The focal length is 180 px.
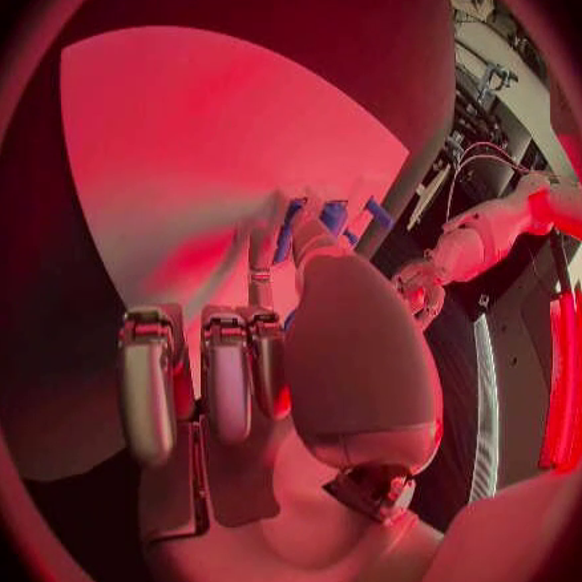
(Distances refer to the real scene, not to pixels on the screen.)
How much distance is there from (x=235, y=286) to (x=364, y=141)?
169mm

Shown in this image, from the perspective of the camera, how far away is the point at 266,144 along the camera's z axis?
0.089 meters

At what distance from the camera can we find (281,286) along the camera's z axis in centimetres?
23.0

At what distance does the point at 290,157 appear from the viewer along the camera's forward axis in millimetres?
107

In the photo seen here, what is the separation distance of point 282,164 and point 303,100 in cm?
3.6

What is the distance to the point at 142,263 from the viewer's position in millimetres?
79

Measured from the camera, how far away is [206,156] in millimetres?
72

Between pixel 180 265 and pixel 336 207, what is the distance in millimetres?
126

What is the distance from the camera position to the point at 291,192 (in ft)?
0.429

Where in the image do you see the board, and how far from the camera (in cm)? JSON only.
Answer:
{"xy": [177, 144], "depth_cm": 5.8}

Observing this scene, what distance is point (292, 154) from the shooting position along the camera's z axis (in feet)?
0.350

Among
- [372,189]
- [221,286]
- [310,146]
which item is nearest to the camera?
[310,146]

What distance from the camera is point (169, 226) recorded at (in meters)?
0.080

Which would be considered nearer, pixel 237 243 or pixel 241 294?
pixel 237 243

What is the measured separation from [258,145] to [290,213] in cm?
4.7

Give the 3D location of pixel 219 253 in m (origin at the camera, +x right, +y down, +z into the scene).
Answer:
(-0.051, -0.022, 0.121)

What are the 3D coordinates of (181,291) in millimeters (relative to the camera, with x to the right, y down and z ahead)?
(-79, 1, 115)

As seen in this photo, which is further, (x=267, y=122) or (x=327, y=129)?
(x=327, y=129)
